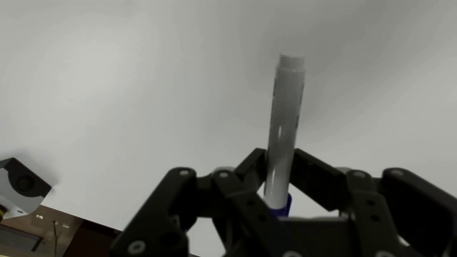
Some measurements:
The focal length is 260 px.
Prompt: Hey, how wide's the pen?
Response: 1.6 centimeters

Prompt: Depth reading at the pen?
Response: 14.7 centimeters

